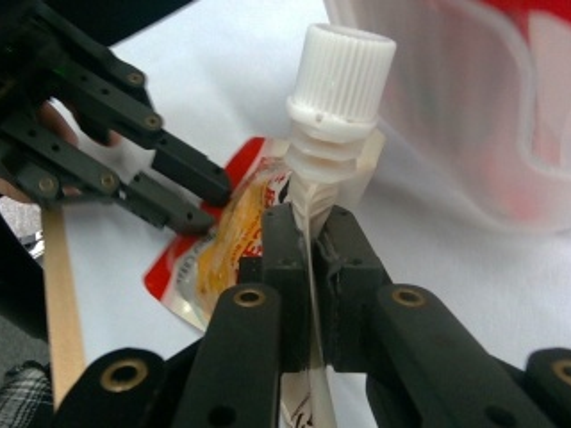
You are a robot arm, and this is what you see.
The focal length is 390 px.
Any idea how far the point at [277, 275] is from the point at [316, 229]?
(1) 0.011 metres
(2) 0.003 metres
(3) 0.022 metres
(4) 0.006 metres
3
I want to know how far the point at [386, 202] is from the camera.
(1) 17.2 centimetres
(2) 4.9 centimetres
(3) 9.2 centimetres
1
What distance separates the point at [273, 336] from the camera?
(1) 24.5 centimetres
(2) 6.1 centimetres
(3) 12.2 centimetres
2
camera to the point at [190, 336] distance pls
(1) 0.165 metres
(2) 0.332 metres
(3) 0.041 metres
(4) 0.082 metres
1
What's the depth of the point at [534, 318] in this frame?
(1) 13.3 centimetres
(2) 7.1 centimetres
1
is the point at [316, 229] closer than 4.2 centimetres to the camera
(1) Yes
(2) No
2
